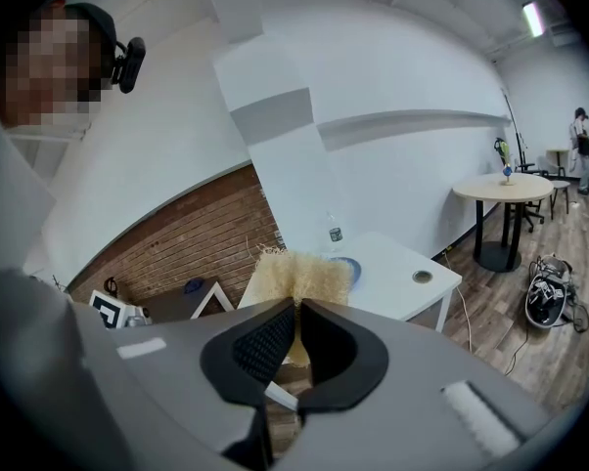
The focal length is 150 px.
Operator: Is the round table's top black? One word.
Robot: No
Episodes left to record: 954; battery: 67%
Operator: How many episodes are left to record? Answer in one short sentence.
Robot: There are 954 episodes left to record.
Operator: How far does the spot at (222, 193) lie from the point of view of this shot? No need to be exact.
Robot: 38 in
Operator: The spot at (418, 194) is how far from the camera? No need to be exact.
Robot: 41 in
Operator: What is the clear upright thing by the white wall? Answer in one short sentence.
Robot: It looks like a clear plastic bottle with a label.
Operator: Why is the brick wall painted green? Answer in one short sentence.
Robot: The brick wall isn't green; it's reddish-brown.
